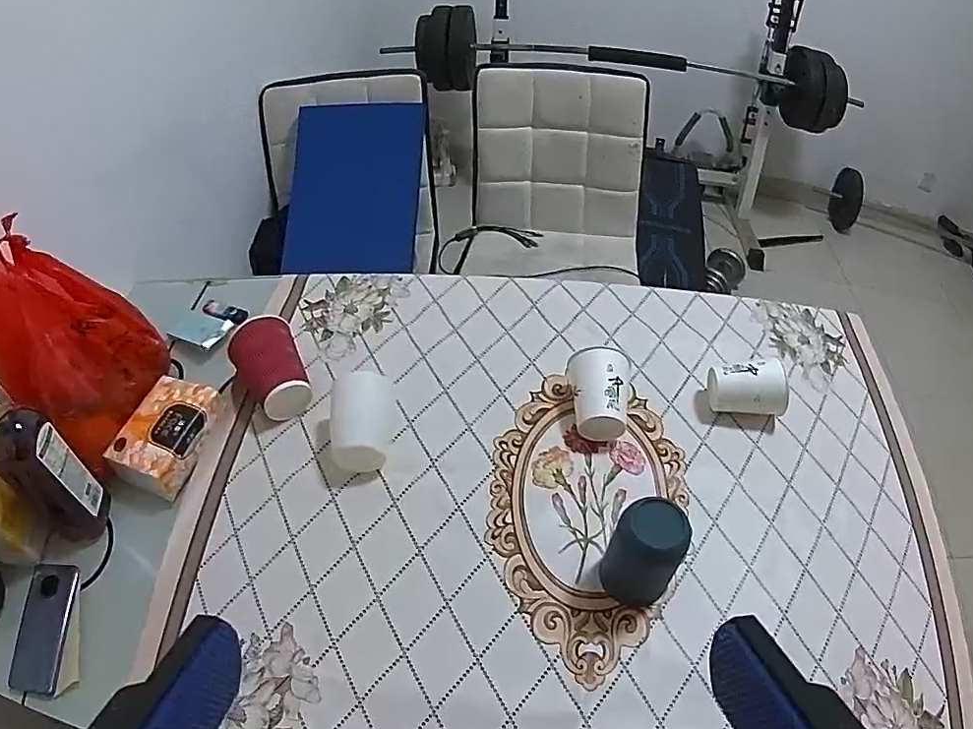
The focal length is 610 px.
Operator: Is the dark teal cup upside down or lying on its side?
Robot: Upside down
Operator: The printed white cup @ column 601, row 394 less wide than 10 cm? True or false?
Robot: true
Operator: Which one is less deep in the scene, the table @ column 681, row 721 or the plain white cup @ column 360, row 423?
Robot: table
Operator: Length of the plain white cup @ column 360, row 423? [cm] Roughly is fine. Leave out the unit.
Robot: 11
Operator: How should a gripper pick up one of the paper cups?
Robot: Grip it gently around its sides so the thin wall isn't crushed.
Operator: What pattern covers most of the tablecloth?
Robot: It has a diamond grid made of dotted lines on a pale background.
